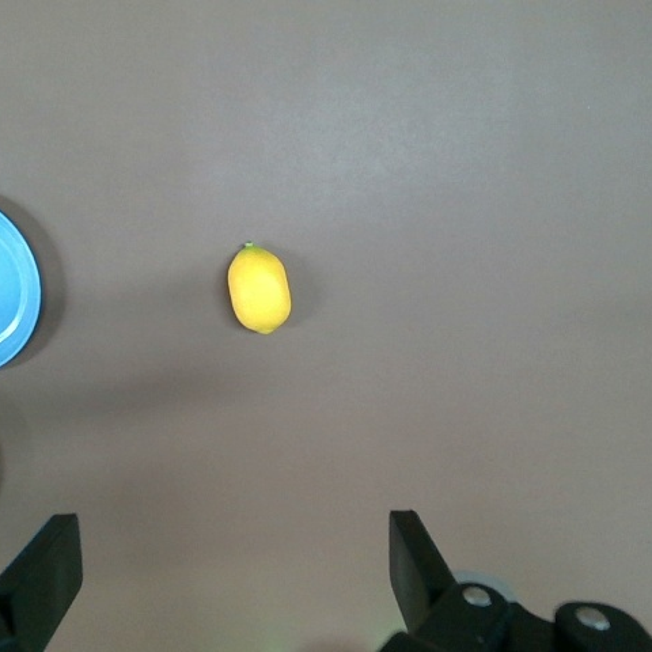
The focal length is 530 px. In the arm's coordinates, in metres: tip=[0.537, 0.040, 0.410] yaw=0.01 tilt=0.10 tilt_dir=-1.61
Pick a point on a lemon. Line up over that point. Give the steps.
Lemon: pixel (260, 292)
Spot straight below the gripper: (257, 312)
Gap right in the image ≈ 0.002 m
Gap up in the image ≈ 0.020 m
Image right, in the arm's axes = (cos(yaw), sin(yaw)) = (cos(0.01), sin(0.01)) = (1.000, 0.010)
Image up, in the arm's axes = (-sin(yaw), cos(yaw)) = (-0.010, 1.000)
Move = gap right * image right + gap up * image up = 0.002 * (1.000, 0.010) + 0.020 * (-0.010, 1.000) = (0.002, 0.020) m
Goal = tip + move = (0.537, 0.040) + (0.002, 0.020) = (0.539, 0.060) m
Length of the move = sqrt(0.002^2 + 0.020^2) = 0.02010 m
Lined up already (within 0.02 m)? 0.02010 >= 0.02, so no
